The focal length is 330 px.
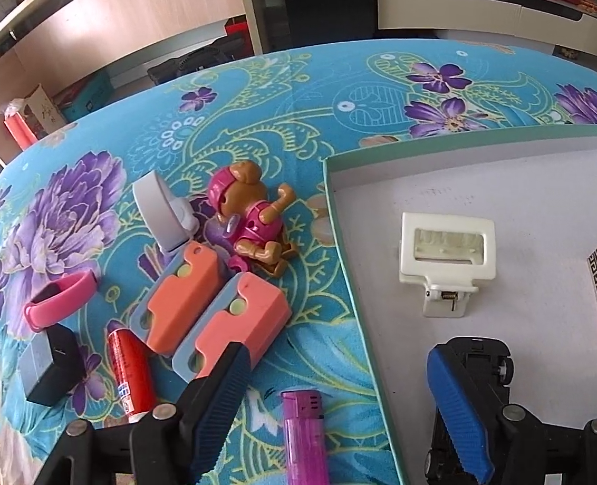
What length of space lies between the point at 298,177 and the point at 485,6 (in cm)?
136.1

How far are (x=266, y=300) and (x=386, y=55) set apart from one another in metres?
0.296

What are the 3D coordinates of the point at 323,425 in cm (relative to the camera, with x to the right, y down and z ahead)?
(1.0, 8.6, 13.6)

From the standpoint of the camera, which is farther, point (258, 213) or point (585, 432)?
point (258, 213)

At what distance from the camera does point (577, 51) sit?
1.024 metres

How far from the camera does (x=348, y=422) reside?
5.52 inches

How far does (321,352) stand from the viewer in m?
0.164

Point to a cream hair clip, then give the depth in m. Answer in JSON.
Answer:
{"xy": [446, 254], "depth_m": 0.154}

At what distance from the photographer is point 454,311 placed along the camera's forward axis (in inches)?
6.03

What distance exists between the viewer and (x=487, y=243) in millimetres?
145

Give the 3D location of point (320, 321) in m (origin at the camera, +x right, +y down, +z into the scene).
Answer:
(0.012, 0.043, 0.174)

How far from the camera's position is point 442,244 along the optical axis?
0.157 m

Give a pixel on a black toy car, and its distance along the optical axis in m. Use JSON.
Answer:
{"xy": [488, 370], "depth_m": 0.115}

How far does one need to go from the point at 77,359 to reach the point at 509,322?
0.910 ft

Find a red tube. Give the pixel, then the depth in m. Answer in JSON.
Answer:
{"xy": [130, 375], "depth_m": 0.155}

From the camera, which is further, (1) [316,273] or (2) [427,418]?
(1) [316,273]

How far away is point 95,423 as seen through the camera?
0.156 m

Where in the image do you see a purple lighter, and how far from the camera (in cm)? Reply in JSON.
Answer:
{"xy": [307, 465], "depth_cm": 12.4}

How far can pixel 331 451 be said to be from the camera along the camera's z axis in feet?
0.438

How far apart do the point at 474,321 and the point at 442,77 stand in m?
0.250

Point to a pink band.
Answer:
[59, 301]

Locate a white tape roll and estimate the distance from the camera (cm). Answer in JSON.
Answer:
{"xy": [162, 212], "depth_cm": 19.2}

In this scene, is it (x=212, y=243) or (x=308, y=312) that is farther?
(x=212, y=243)
